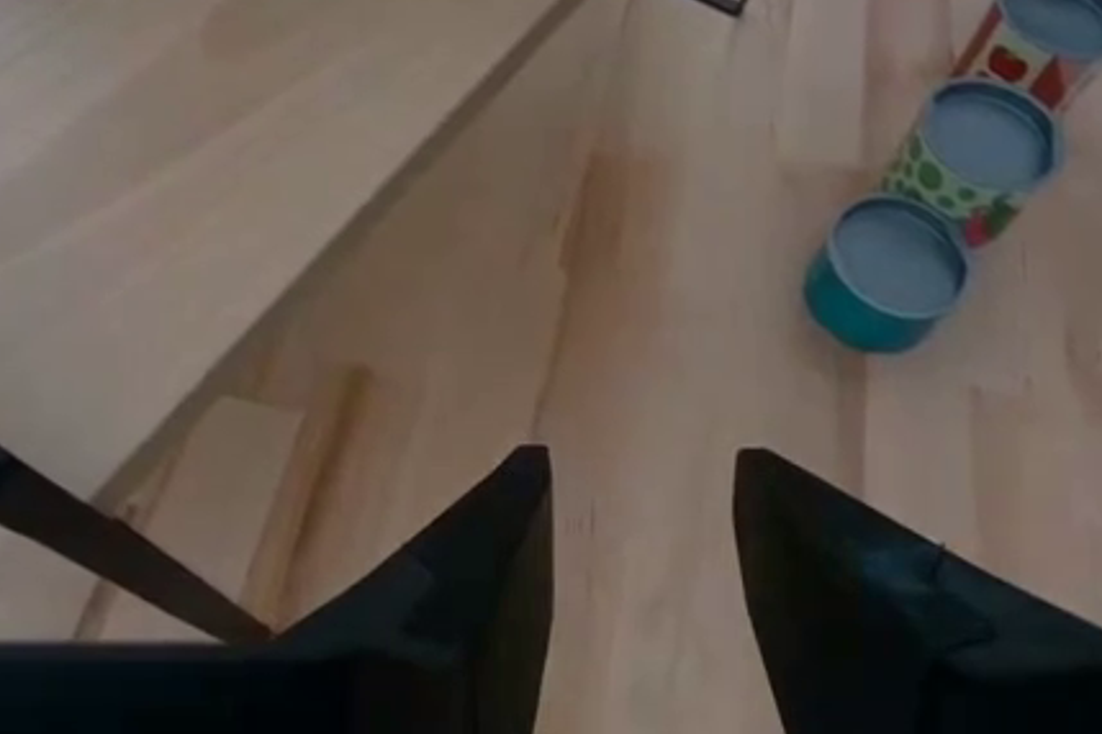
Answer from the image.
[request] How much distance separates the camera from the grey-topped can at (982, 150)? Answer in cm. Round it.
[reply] approximately 36cm
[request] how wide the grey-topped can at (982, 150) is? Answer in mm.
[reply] approximately 57mm
